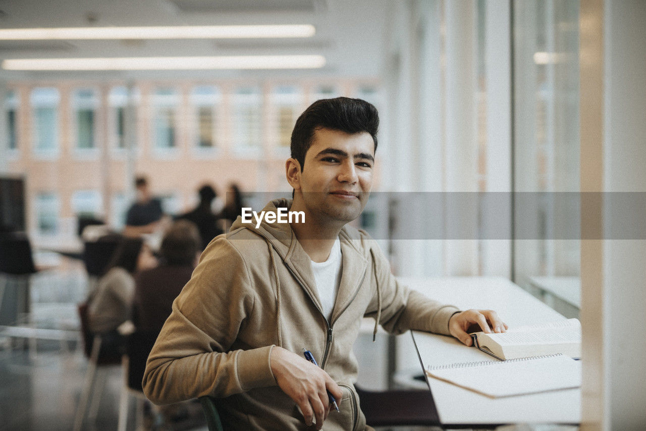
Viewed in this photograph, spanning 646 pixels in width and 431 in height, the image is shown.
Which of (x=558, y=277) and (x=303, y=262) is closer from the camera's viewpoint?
(x=303, y=262)

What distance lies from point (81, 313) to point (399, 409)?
1916mm

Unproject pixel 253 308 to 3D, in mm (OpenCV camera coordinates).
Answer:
(-162, 216, 1091)

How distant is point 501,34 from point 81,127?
7.67 m

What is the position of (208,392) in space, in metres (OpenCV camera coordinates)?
(-0.24, 0.38, 1.00)

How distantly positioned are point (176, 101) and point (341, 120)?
8.16m

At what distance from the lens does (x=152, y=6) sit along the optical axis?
12.3 ft

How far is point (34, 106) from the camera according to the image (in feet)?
24.5

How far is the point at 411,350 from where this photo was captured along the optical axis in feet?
11.6

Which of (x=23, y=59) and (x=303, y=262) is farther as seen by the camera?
(x=23, y=59)

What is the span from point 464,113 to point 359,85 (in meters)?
5.25

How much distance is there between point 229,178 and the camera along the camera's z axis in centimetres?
916

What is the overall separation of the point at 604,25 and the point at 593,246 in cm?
37

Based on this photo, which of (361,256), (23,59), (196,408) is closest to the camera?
(361,256)

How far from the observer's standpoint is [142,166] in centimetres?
953

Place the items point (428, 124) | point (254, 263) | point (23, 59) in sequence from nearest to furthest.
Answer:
point (254, 263) < point (428, 124) < point (23, 59)

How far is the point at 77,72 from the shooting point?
20.4 feet

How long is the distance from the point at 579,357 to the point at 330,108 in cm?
83

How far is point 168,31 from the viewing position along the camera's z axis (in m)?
4.38

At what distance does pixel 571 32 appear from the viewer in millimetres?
1625

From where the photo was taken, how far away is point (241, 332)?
1110mm

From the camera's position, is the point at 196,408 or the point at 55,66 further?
the point at 55,66

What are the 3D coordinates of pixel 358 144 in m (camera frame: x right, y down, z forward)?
(0.08, -0.17, 1.14)
